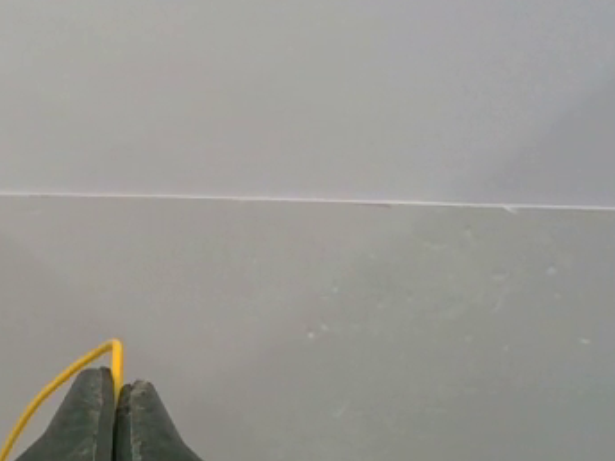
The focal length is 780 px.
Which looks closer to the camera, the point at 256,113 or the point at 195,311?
the point at 256,113

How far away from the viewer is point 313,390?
71.6 centimetres

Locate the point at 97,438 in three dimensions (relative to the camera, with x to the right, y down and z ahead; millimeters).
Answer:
(-29, 29, 103)

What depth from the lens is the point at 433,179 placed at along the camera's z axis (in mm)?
647

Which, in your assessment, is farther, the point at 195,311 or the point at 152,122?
the point at 195,311

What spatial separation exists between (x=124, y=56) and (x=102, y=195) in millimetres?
124

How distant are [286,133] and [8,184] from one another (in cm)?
26.5

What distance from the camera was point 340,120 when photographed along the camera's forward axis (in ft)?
2.106

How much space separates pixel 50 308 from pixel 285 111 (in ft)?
0.976

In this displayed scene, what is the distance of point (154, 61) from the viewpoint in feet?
2.116

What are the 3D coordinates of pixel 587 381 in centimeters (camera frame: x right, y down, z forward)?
(22.1, 12.4, 68.0)

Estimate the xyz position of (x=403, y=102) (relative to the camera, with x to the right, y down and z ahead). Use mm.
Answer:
(68, -96, 632)

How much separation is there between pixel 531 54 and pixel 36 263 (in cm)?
45.3

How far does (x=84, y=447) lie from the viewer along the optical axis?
0.099 meters

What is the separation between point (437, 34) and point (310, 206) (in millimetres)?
160

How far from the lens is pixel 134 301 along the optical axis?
712 millimetres

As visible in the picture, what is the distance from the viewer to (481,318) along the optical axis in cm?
67.5

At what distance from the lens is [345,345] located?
699 mm

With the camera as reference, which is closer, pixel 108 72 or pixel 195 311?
pixel 108 72

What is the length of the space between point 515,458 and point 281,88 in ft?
1.236

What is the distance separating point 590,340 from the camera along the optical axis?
2.193ft
